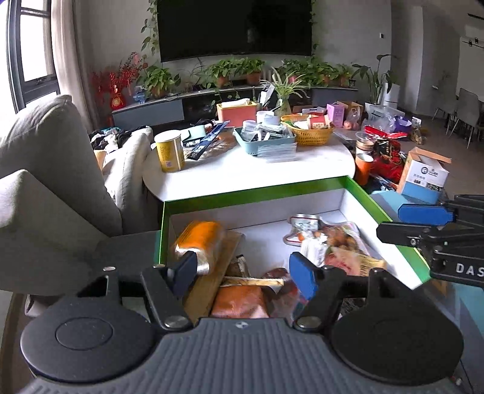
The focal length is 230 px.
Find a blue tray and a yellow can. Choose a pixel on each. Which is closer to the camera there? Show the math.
Blue tray: pixel (263, 136), depth ≈ 74.2 cm
Yellow can: pixel (169, 151), depth ≈ 66.2 cm
Depths: 66.2 < 74.2
Answer: yellow can
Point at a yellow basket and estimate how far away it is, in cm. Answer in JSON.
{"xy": [309, 133], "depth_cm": 76.5}
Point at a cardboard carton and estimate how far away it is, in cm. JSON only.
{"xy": [423, 176], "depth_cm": 51.5}
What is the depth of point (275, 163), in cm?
71.2
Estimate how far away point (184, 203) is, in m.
0.296
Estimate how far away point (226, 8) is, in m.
1.576
